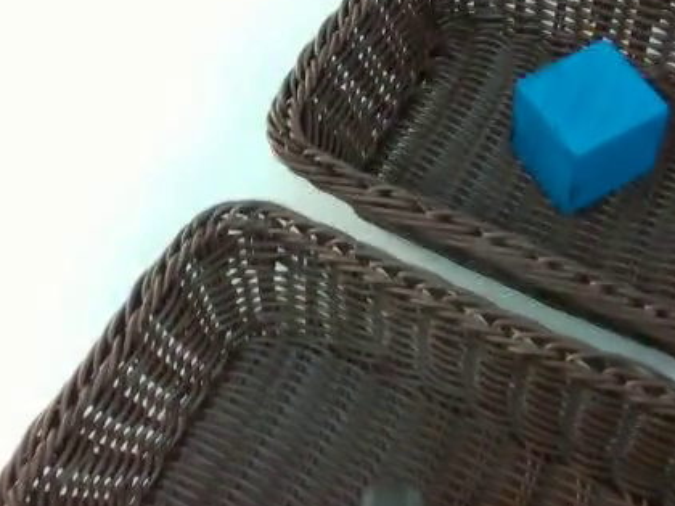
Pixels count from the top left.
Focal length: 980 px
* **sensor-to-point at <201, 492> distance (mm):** 426
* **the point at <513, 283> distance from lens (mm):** 450
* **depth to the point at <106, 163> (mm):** 537
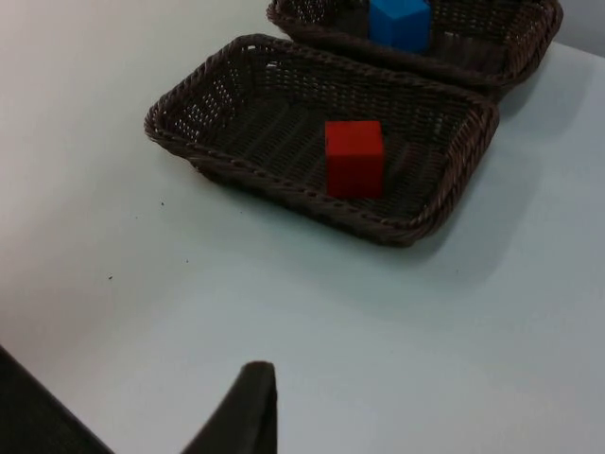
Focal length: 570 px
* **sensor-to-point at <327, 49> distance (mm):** 612
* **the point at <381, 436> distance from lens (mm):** 394
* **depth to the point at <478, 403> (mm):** 407
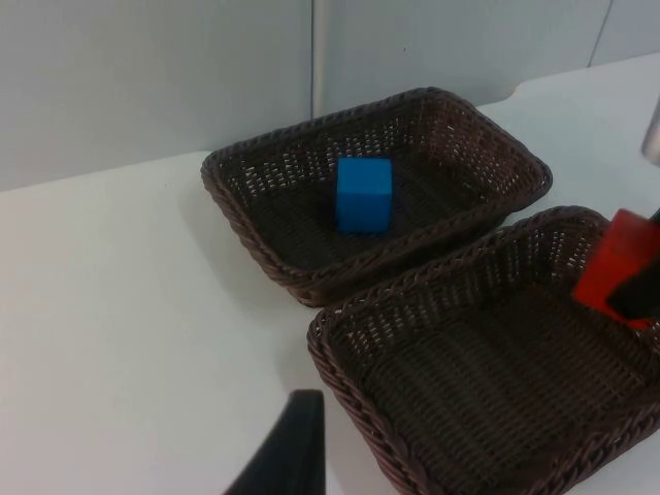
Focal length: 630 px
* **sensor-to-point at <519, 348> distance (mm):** 519
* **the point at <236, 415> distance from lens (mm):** 481
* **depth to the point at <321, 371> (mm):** 441
